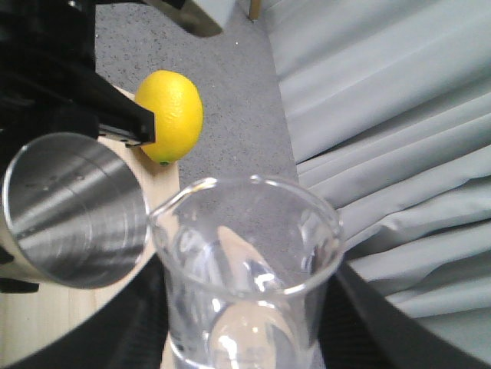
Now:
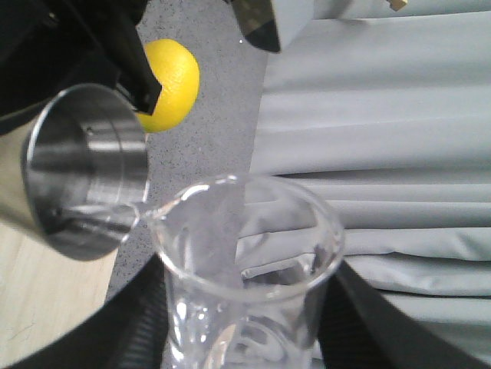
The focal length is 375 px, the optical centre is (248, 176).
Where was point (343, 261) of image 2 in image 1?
on the gripper
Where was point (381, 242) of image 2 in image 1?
[452, 175]
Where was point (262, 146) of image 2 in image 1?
[297, 130]
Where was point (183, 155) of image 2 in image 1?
[221, 169]
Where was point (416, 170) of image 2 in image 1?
[462, 88]
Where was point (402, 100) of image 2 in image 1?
[419, 25]
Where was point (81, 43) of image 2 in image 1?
moved
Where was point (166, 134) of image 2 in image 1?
[196, 156]
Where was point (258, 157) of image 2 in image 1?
[297, 143]
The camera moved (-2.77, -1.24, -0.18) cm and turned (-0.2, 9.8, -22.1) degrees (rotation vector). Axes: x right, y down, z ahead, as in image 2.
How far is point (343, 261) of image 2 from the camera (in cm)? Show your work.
Same point in image 1: it moves with the camera, so can't triangulate
Estimated depth ≈ 10.7 cm
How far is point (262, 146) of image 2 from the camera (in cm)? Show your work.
Same point in image 1: (297, 130)
Lens distortion: small
Without the rotation = (297, 130) rotated by (0.2, -9.8, 22.1) degrees = (248, 139)
Shift in x = 248 - 262 = -14 px
Pixels from centre = 248 - 248 = 0 px
Depth = (focal length * move right - pixels from centre * move ahead) / shift = (375 * (-2.77) - 0 * (-0.18)) / (-14) = (-1038.75 - 0) / (-14) = -1038.75 / (-14) = 74.2 cm
